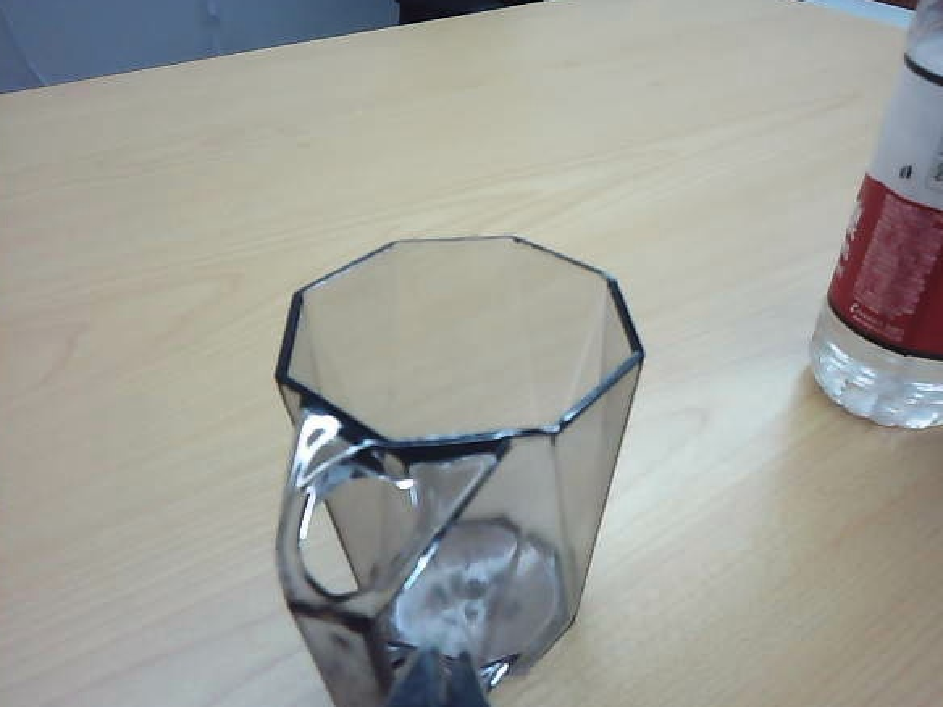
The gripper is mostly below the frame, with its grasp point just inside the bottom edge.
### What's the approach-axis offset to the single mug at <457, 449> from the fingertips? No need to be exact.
5 cm

